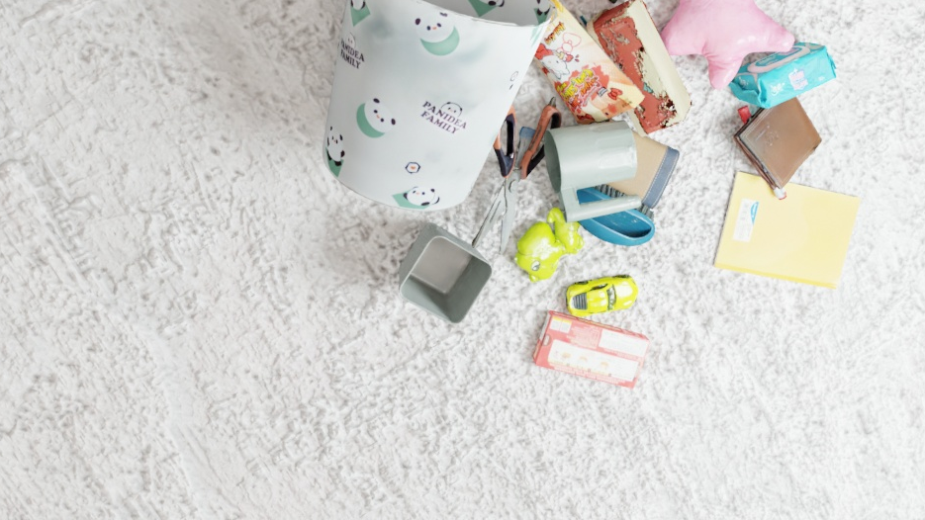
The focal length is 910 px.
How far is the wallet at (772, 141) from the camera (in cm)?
127.5
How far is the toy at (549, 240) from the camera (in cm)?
122.5
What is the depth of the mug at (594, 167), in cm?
116.2
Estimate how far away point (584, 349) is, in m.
1.254
